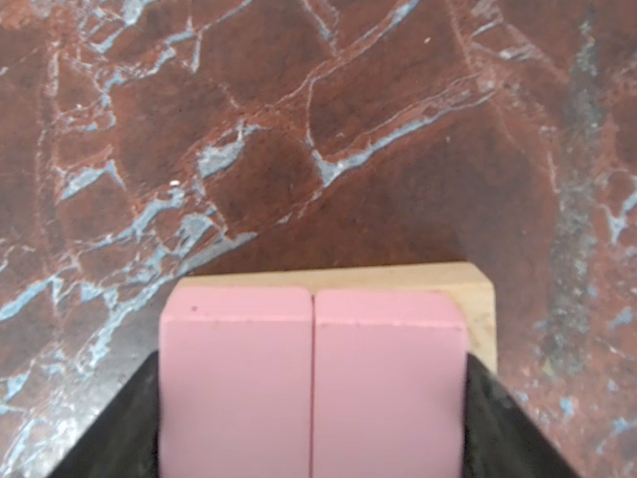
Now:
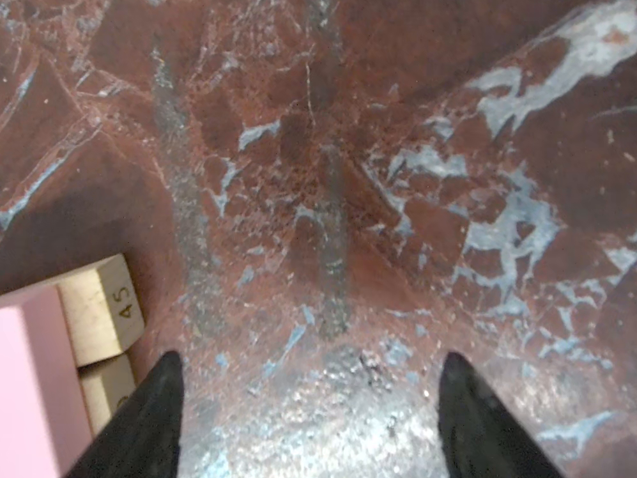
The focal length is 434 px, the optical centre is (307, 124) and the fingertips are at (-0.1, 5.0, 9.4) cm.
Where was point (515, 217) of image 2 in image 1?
out of view
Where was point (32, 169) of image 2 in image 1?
[385, 119]
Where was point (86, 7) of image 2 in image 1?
out of view
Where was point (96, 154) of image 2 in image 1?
[476, 127]
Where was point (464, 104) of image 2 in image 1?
out of view
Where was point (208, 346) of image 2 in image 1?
[555, 386]
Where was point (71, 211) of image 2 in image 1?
[424, 187]
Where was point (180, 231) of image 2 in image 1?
[558, 246]
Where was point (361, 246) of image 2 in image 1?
out of view
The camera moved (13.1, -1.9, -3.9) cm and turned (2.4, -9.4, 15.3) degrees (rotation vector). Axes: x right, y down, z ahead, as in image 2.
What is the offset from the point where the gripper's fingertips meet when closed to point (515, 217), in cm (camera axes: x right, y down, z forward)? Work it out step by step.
Same point in image 1: out of view, so can't triangulate
Estimated depth ≈ 12.5 cm
Right of the camera ≈ 6.0 cm
Down from the camera ≈ 2.5 cm
Offset = (right, down, depth) - fingertips = (6.0, 2.5, 12.5) - (-0.1, 5.0, 9.4) = (6.1, -2.5, 3.1) cm
Would the fingertips close on that exact spot? no
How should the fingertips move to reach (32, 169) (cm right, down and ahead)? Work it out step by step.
Same point in image 1: (385, 119)
Lens distortion: small
Without the rotation = (385, 119) rotated by (-2.4, 9.4, -15.3) degrees = (459, 106)
Disparity in x = 459 - 32 = 427 px
Pixels from centre = 459 - 307 = 152 px
Depth = (focal length × move right - pixels from centre × move ahead) / disparity = (434 × 13.1 - 152 × (-3.9)) / 427 = (5685.4 - (-592.8)) / 427 = 6278.2 / 427 = 14.7 cm
Right of the camera = (x - centre x) × depth / focal length = (32 - 307) × 14.7 / 434 = -9.3 cm
Down from the camera = (y - centre y) × depth / focal length = (169 - 124) × 14.7 / 434 = 1.5 cm
Offset = (right, down, depth) - fingertips = (-9.3, 1.5, 14.7) - (-0.1, 5.0, 9.4) = (-9.2, -3.5, 5.3) cm
Would the fingertips close on that exact spot? no
